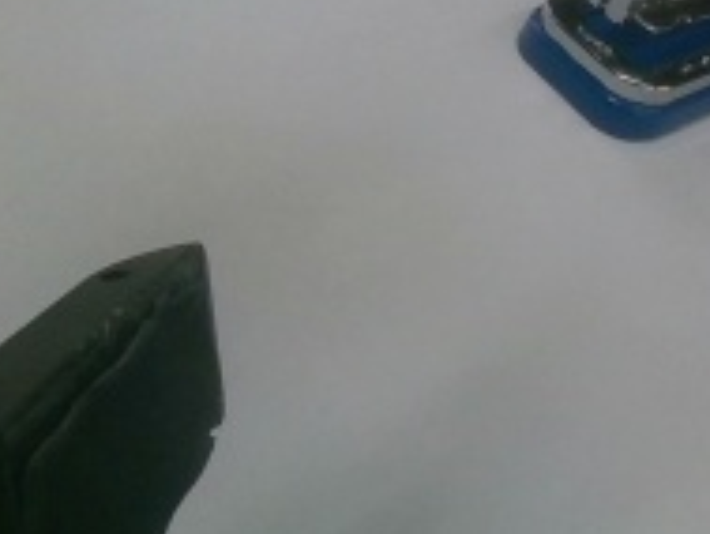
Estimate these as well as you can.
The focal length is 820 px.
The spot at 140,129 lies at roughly 21.6 cm from the camera.
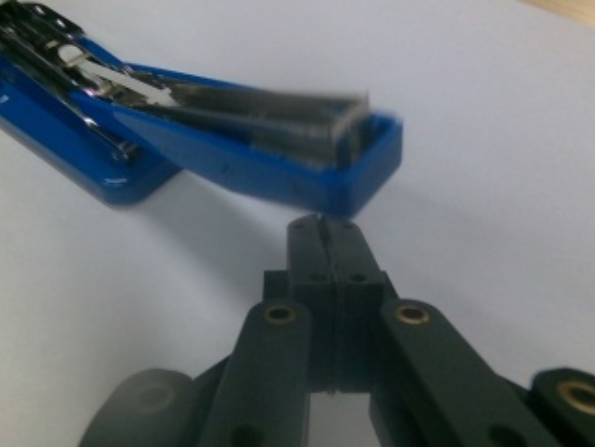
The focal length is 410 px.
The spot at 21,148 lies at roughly 15.9 cm from the camera.
